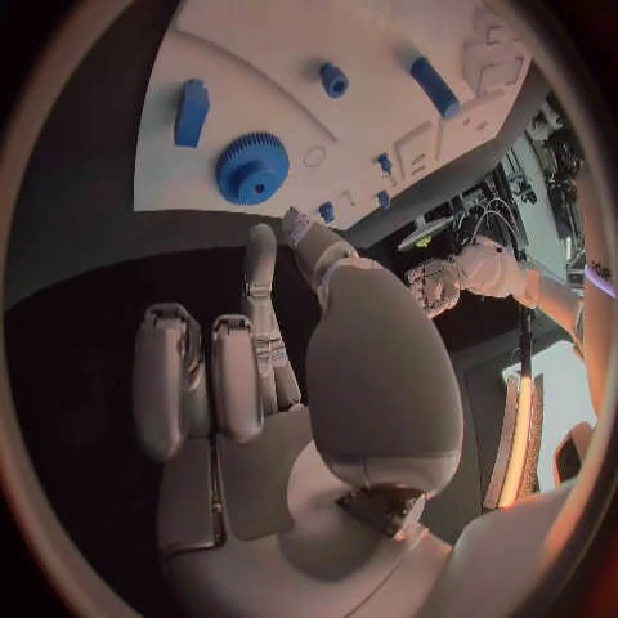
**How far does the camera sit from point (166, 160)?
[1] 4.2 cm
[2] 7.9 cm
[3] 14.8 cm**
2

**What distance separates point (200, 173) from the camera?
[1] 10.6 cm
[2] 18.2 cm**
1

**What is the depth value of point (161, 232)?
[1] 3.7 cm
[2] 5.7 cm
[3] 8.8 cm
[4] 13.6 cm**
4

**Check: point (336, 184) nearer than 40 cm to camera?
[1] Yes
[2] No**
1

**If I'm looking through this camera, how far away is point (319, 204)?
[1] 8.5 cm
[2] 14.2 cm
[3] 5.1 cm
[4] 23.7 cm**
4

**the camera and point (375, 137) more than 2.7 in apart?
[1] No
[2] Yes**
2

